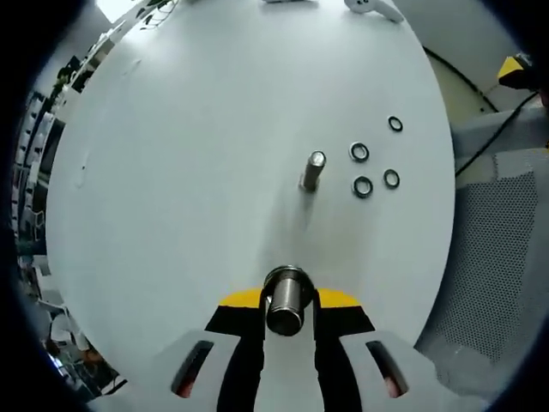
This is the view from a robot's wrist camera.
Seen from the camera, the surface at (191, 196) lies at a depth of 0.155 m.
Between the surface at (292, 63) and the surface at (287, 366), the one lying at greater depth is the surface at (292, 63).
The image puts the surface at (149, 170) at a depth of 0.160 m.
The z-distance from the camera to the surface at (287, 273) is 0.128 m.
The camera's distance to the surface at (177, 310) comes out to 0.147 m.
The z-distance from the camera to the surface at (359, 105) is 0.155 m.
